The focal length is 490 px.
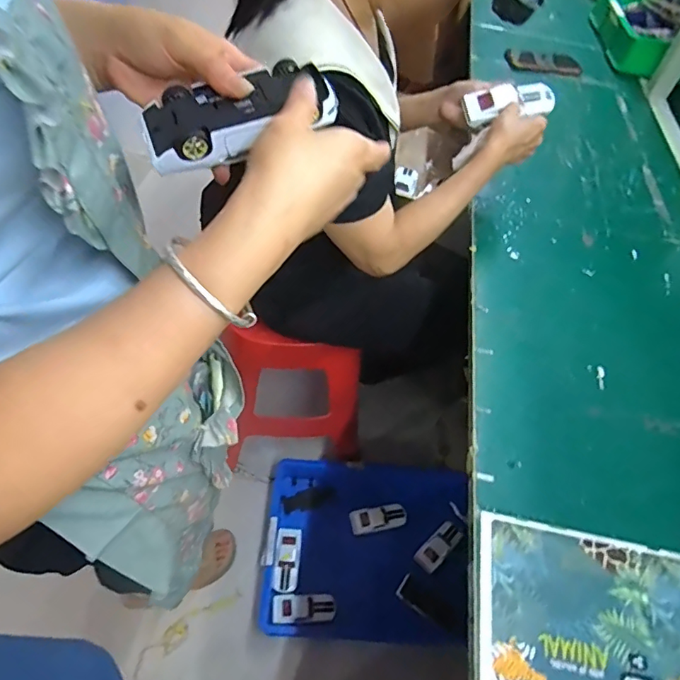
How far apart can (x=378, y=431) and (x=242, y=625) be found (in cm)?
54.7

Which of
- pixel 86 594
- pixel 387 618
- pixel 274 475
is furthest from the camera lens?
pixel 274 475

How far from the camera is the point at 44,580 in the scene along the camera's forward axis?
936mm

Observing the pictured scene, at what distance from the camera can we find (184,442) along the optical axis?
1.429ft

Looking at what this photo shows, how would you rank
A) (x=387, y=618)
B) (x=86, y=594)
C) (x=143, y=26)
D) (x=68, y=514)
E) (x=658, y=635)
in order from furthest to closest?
(x=387, y=618) > (x=86, y=594) > (x=658, y=635) > (x=68, y=514) > (x=143, y=26)

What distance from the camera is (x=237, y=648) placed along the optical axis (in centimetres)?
101.6

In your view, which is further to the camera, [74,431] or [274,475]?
[274,475]

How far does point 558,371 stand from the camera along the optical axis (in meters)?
0.617

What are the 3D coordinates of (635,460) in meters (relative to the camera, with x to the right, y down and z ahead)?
(0.331, 0.135, 0.553)

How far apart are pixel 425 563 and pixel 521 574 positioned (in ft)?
2.465

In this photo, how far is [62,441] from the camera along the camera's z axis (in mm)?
215

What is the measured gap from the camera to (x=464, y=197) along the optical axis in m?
0.688

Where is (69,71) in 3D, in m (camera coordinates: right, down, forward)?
(-0.132, -0.131, 0.241)

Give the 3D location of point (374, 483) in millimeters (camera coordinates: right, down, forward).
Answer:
(85, 356, 1230)

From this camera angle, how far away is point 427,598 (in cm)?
109.9

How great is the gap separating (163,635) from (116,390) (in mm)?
1023

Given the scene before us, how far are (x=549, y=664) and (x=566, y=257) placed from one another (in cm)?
53.7

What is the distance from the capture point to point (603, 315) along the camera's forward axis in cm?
67.3

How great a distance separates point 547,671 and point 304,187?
17.10 inches

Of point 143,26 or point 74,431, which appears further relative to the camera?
point 143,26

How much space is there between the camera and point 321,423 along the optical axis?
3.554ft

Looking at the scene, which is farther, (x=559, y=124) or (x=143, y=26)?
(x=559, y=124)

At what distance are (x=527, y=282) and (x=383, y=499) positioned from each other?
0.718 m
